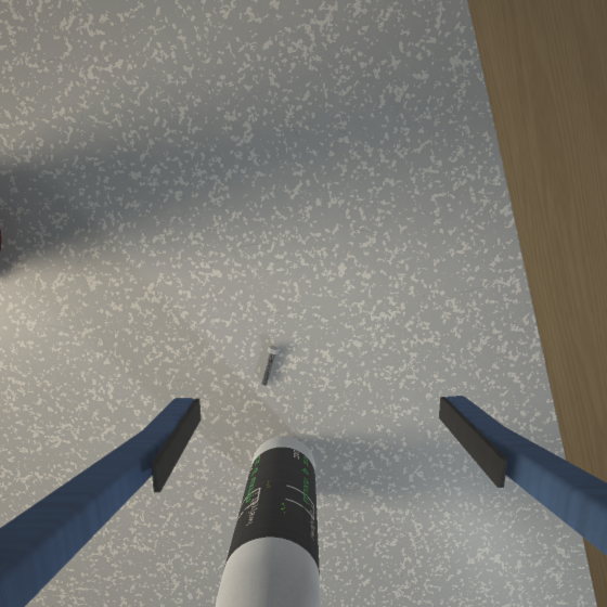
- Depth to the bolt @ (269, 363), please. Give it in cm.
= 25.3
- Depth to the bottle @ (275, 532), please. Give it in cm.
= 17.6
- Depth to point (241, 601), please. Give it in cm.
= 14.8
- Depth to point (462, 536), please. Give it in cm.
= 28.2
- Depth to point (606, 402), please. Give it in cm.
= 109.5
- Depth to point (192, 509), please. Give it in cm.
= 28.0
